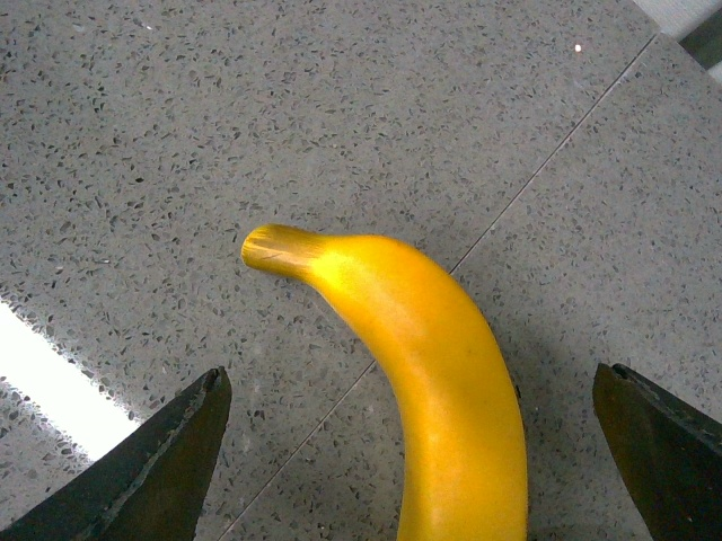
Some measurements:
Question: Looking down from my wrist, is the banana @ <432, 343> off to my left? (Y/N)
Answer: N.

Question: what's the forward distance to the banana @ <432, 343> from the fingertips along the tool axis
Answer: 3.0 cm.

